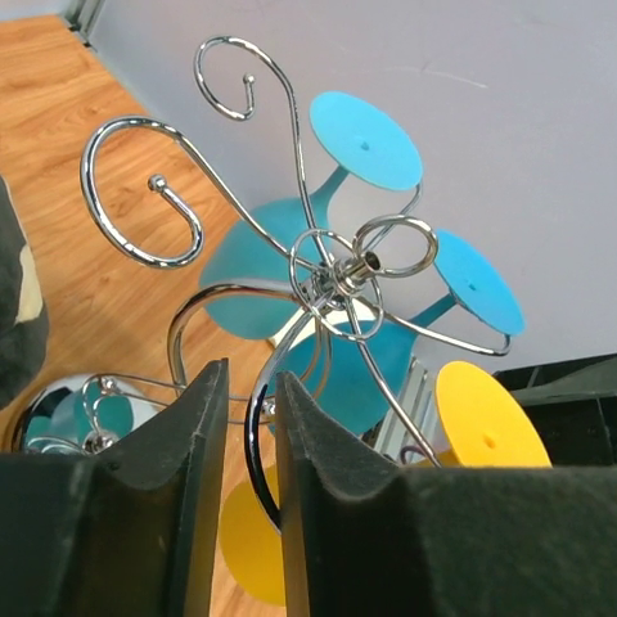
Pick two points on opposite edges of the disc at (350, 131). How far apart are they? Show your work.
True span ≈ 7.4 cm
Edge pixels: (311, 103), (420, 180)
Span in pixels = √((420 - 311)² + (180 - 103)²) = 133 px
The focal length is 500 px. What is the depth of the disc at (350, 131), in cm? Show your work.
Depth = focal length · true span / span in pixels = 500 · 7.4 / 133 = 27.8 cm
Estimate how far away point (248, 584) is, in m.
0.29
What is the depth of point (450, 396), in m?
0.21
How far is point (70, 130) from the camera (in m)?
0.61
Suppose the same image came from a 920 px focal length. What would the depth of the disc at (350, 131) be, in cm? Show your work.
Depth = focal length · true span / span in pixels = 920 · 7.4 / 133 = 51.2 cm
